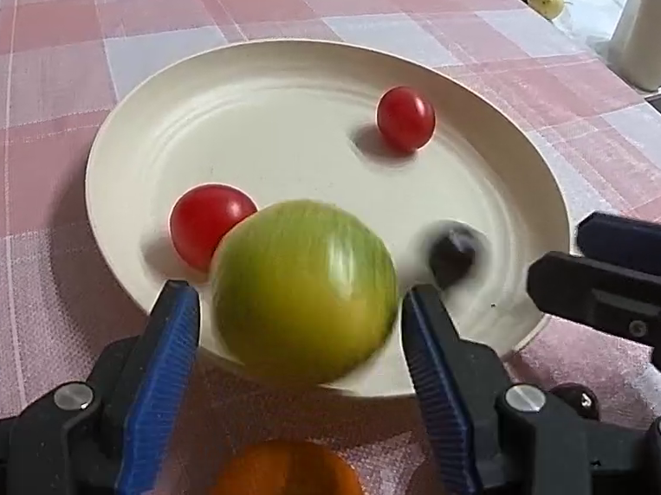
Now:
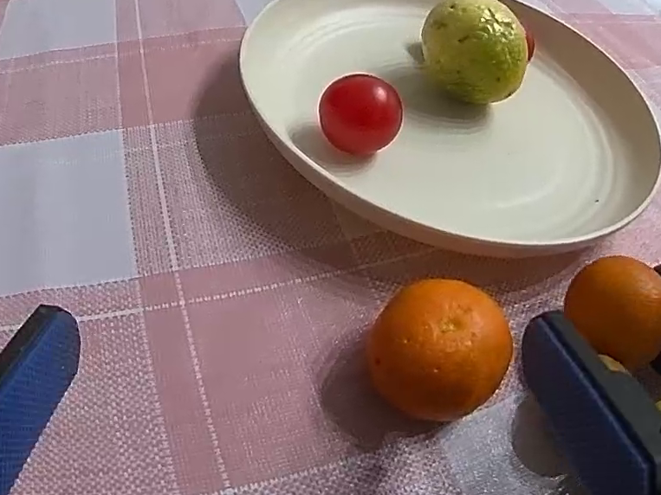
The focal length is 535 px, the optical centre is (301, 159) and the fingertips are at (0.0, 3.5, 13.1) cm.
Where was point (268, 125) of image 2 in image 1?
[104, 254]
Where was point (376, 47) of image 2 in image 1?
[251, 129]
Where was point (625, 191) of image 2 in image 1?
[526, 290]
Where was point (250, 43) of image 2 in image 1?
[104, 142]
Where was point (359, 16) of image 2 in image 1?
[235, 92]
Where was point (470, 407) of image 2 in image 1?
out of view
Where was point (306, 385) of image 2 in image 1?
out of view
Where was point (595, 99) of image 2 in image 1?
[499, 173]
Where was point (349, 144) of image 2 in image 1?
[201, 263]
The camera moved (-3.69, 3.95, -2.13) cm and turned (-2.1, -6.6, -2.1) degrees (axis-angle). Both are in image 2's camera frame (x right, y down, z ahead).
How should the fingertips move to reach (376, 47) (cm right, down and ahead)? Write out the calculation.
Match in image 1: (251, 129)
Lens distortion: small
Corrected for the turn = (251, 129) rotated by (2.1, 6.6, 2.1) degrees = (314, 109)
Parallax in x = 314 - 376 = -62 px
Pixels from centre = 314 - 301 = 13 px
Depth = (focal length * move right - pixels from centre * move ahead) / parallax = (535 * (-3.69) - 13 * (-2.13)) / (-62) = (-1974.15 - (-27.69)) / (-62) = -1946.46 / (-62) = 31.4 cm
Right of the camera: about 4.5 cm
Down from the camera: about -6.7 cm
From the fingertips = (right, down, depth) - fingertips = (4.5, -6.7, 31.4) - (0.0, 3.5, 13.1) = (4.5, -10.2, 18.3) cm
Between the fingers? no
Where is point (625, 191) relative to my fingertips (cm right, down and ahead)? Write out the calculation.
Match in image 1: (526, 290)
Lens distortion: too large to triangulate
Depth: about 22.7 cm
Right of the camera: about 15.9 cm
Down from the camera: about 1.6 cm
From the fingertips = (right, down, depth) - fingertips = (15.9, 1.6, 22.7) - (0.0, 3.5, 13.1) = (15.9, -1.9, 9.6) cm
Between the fingers? no
